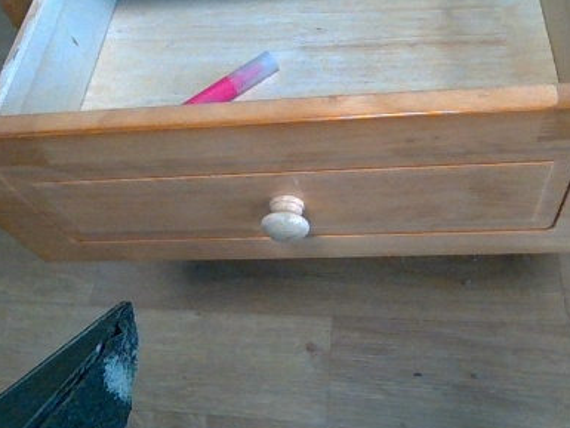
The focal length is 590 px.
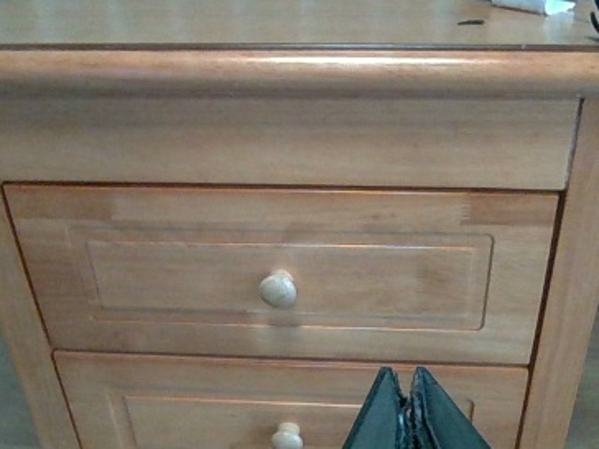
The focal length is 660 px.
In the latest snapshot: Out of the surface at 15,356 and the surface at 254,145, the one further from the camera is the surface at 15,356.
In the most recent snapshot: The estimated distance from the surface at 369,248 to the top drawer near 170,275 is 0.145 m.
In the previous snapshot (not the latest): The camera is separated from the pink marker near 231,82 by 0.401 m.
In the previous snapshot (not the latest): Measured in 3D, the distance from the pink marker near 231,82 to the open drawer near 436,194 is 0.175 m.
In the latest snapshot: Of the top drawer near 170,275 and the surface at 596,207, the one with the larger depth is the top drawer near 170,275.
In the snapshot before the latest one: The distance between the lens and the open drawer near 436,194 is 0.293 m.
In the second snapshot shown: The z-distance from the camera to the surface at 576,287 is 0.438 m.
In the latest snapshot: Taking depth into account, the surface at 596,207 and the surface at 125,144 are 0.301 m apart.
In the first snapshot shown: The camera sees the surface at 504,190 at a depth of 0.286 m.
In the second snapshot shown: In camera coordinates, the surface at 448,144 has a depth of 0.396 m.
